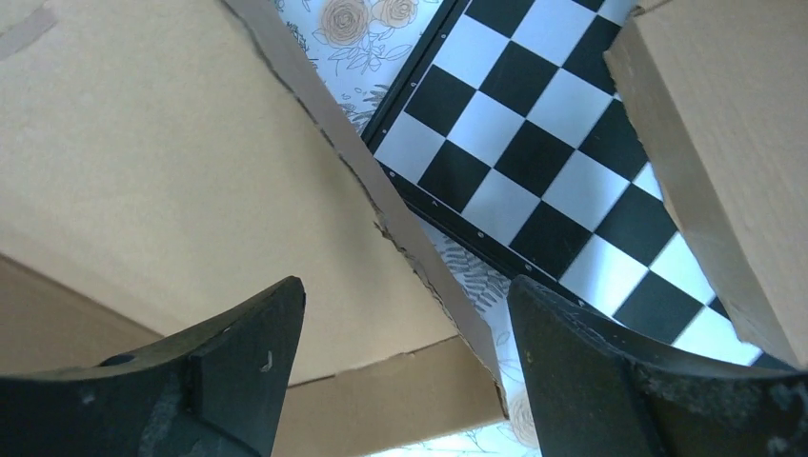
<question>Side offset from my fingertips to the black-and-white checkered board at (x=512, y=137)? (in cm)</question>
<answer>right: 6.5 centimeters</answer>
<question>depth from camera for the black-and-white checkered board at (x=512, y=137)
(in cm)</question>
<answer>~25.4 centimeters</answer>
